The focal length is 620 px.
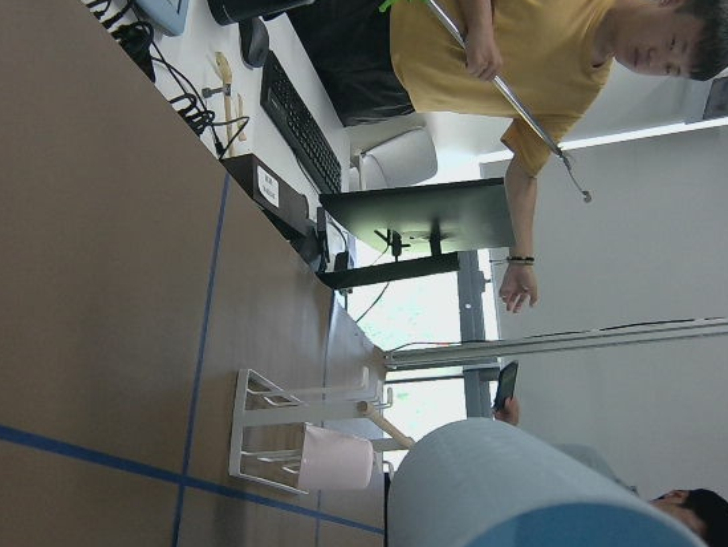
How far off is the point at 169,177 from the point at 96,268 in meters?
0.170

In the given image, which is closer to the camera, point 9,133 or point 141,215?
point 9,133

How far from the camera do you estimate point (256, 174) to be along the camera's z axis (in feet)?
3.277

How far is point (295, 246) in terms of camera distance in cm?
121.0

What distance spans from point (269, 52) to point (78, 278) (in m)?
0.876

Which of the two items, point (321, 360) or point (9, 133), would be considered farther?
point (321, 360)

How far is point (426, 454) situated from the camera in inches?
9.01

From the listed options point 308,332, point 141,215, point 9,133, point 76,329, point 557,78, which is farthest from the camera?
point 557,78

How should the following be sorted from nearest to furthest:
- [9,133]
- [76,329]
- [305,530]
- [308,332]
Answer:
[9,133]
[76,329]
[305,530]
[308,332]

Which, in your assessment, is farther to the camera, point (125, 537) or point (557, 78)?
point (557, 78)

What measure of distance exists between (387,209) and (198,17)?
44.9cm

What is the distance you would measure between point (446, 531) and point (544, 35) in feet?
4.746

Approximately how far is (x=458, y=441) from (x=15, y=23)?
492mm

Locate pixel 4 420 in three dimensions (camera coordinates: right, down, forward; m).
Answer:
(-0.258, 0.105, 0.437)

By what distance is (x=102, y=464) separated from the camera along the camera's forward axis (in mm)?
528

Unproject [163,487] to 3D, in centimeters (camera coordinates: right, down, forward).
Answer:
(-19.8, 21.2, 60.6)

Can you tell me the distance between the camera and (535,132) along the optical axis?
1.611m

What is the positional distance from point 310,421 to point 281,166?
693 millimetres

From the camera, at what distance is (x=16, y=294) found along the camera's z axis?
1.517ft

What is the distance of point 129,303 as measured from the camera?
590mm

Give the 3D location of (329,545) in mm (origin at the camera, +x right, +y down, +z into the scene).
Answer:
(-57, 446, 1011)

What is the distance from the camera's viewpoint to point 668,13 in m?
1.325

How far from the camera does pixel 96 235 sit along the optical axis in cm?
55.6
